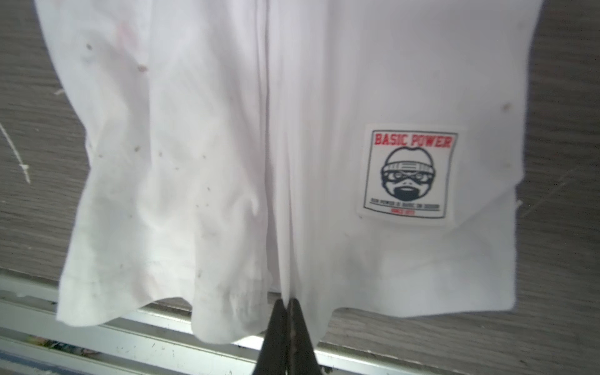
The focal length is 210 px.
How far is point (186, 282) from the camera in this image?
0.108 m

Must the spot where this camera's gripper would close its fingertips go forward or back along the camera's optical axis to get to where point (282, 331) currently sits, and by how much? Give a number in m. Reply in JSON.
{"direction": "back", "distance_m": 0.020}

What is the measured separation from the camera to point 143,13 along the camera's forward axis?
3.62 inches

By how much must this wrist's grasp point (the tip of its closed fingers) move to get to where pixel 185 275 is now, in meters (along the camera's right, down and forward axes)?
(-0.052, -0.009, 0.012)

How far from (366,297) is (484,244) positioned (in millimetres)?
63

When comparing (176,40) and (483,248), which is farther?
(483,248)

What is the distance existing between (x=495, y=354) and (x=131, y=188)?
0.688 ft

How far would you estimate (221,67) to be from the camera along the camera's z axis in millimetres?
84

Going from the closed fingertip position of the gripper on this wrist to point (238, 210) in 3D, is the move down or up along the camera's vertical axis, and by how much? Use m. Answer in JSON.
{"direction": "up", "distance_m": 0.041}

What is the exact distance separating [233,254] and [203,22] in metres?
0.088

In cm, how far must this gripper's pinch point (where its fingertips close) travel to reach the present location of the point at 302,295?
0.9

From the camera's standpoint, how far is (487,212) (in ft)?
0.330

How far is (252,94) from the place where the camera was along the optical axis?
0.091m

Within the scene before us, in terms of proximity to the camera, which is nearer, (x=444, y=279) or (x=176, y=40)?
(x=176, y=40)

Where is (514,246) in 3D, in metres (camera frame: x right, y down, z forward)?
(0.112, 0.027, 0.104)

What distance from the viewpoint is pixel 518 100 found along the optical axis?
9.1 centimetres

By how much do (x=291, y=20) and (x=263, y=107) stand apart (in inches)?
1.32

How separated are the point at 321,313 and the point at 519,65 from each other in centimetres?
13.6

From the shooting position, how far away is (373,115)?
0.095 metres

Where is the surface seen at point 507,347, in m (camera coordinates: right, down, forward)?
(0.121, 0.082, 0.116)

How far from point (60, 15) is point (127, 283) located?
0.393 feet

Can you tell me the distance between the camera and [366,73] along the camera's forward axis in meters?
0.092

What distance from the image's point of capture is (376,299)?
0.110 m

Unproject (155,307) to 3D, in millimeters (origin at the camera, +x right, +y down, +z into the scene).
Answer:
(-88, 73, 138)
